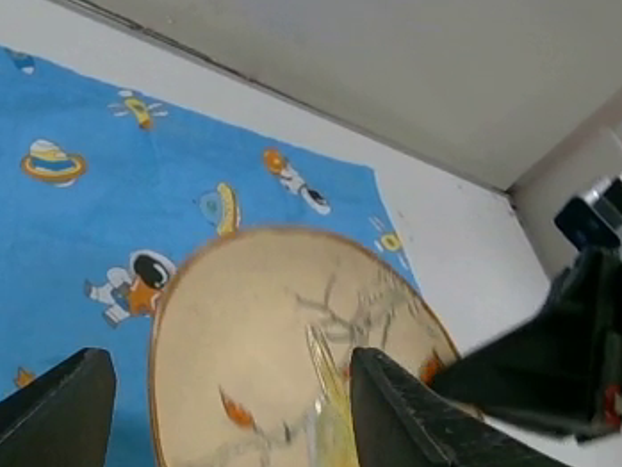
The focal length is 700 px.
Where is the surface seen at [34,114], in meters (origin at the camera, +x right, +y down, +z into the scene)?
(-0.200, -0.086, 0.495)

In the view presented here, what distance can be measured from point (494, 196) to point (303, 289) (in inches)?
26.51

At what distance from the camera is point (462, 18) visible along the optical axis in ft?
2.609

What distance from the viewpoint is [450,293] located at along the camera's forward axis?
2.401ft

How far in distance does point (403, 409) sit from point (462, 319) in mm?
629

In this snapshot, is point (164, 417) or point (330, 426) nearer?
point (164, 417)

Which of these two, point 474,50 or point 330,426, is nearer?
point 330,426

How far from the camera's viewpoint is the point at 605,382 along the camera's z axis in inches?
13.85

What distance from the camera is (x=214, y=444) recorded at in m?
0.278

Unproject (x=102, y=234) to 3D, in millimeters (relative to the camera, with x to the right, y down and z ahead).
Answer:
(-143, 1, 468)

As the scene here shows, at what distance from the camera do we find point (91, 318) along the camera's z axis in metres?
0.419

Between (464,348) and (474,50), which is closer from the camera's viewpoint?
(464,348)

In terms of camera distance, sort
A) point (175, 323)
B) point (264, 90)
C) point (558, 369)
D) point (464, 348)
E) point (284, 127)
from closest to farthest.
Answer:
1. point (175, 323)
2. point (558, 369)
3. point (464, 348)
4. point (284, 127)
5. point (264, 90)

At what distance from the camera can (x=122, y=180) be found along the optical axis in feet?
1.683

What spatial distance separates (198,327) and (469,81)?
65.7 cm

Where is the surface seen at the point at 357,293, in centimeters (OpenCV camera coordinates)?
(2.4, 3.3, 37.7)

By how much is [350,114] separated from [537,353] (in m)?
0.531

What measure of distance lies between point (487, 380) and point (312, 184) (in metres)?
0.351

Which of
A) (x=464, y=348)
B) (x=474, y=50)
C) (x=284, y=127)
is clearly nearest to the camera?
(x=464, y=348)

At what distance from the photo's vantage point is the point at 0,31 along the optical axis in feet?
1.760

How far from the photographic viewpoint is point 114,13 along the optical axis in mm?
671

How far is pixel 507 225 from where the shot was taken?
94.2 centimetres

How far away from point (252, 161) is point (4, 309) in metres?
0.306
